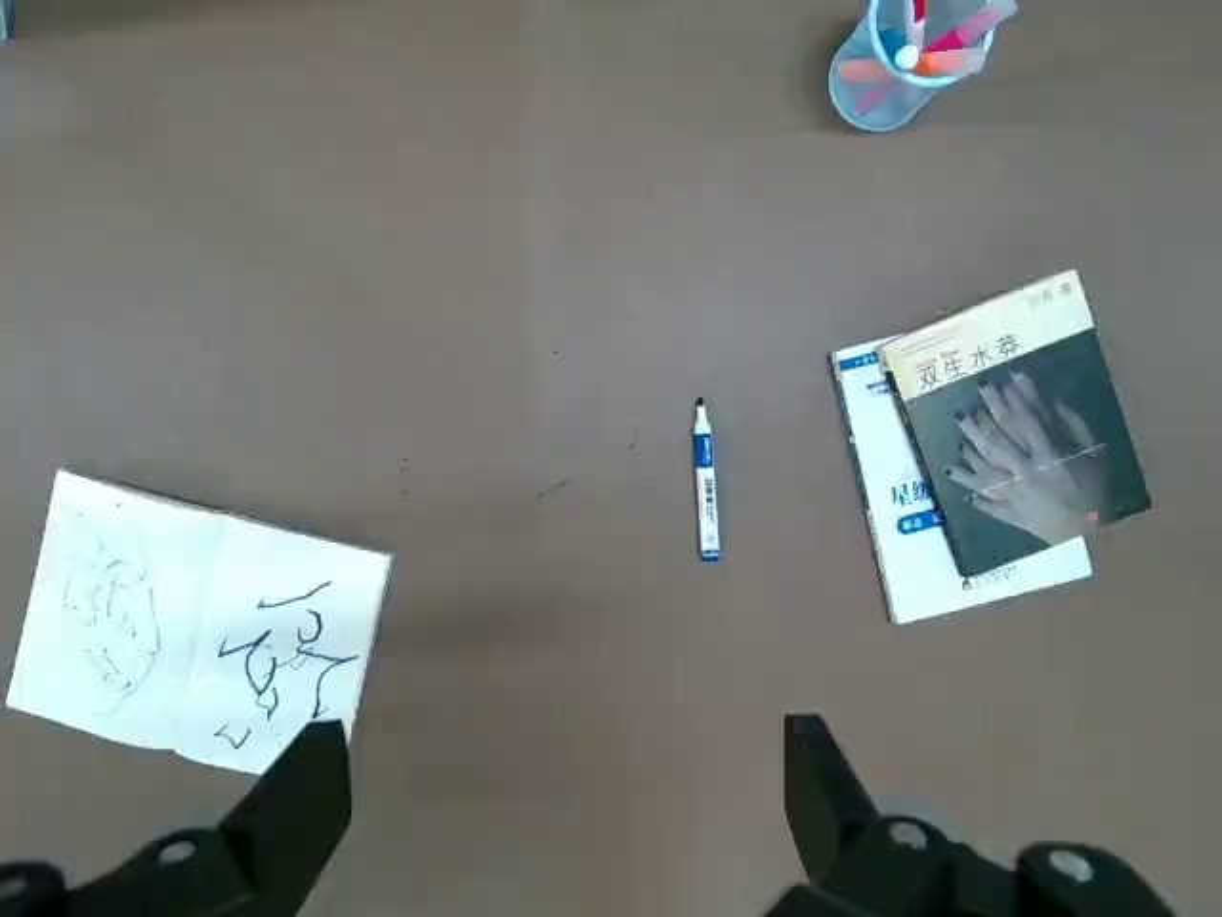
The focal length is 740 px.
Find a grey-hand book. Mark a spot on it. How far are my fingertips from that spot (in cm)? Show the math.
Where the fingertips would meet: pixel (572, 721), depth ≈ 15.6 cm
Grey-hand book: pixel (1024, 449), depth ≈ 60.1 cm
Ahead = object depth − fingertip depth = 60.1 − 15.6 = 44.5 cm
Right of the fingertips ≈ 34.5 cm
Down from the fingertips ≈ -6.4 cm
Total distance = √(ahead² + right² + down²) = √(44.5² + 34.5² + (-6.4)²) = 56.7 cm
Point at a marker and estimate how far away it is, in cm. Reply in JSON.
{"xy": [707, 482], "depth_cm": 61.7}
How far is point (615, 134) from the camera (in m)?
0.608
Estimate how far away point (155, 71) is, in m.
0.601
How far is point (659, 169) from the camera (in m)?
0.611
